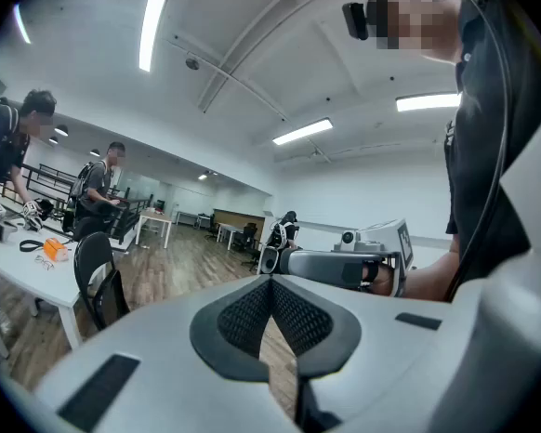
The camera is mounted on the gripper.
Which is farther out, the spot at pixel 190,196 or the spot at pixel 238,277? Return JSON.
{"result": "spot at pixel 190,196"}
How far is it from the spot at pixel 358,220 over to the spot at pixel 190,196? Report lengths in cm. Return JSON.
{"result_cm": 650}
Where along the depth axis is the spot at pixel 277,89, counting from the camera? Report lengths in cm. Return JSON.
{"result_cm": 190}
Give an estimate of the distance between the spot at pixel 238,277 and the spot at pixel 342,218. Report lengths in cm. Return JSON.
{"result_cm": 256}
How far away does the spot at pixel 230,121 sit from the point where this was shot? Report lengths in cm. Return JSON.
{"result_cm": 293}
Estimate the camera's range to the spot at pixel 222,241. Report lengths in cm. Return JSON.
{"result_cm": 590}
How far back from the lens is the spot at pixel 342,218? Report lengths in cm. Return JSON.
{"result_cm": 288}
